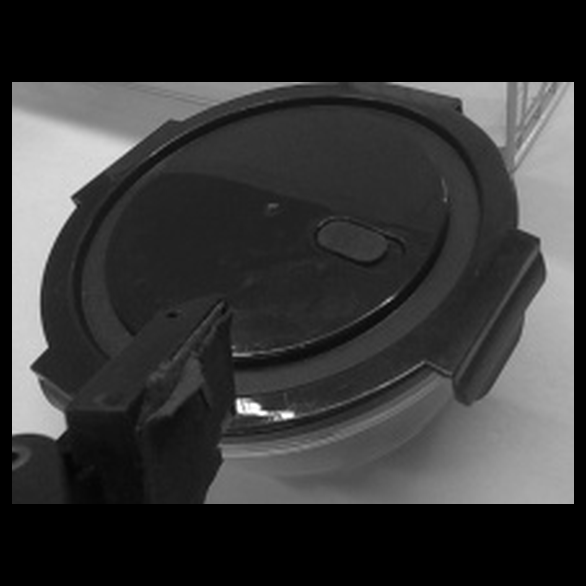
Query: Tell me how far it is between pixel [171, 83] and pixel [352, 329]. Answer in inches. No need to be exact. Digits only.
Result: 11
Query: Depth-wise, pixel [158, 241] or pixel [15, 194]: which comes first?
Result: pixel [158, 241]
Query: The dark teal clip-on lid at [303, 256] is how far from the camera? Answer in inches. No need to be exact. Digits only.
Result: 7
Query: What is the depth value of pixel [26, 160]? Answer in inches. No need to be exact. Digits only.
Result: 15
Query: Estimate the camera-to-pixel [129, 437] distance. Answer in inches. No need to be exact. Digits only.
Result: 3
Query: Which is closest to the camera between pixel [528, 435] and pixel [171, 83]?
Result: pixel [528, 435]
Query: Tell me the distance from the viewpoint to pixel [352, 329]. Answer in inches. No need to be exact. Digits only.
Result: 6
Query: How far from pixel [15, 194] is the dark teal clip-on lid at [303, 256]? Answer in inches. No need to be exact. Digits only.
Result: 10
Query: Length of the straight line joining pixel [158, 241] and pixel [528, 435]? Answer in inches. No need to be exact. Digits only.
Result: 5
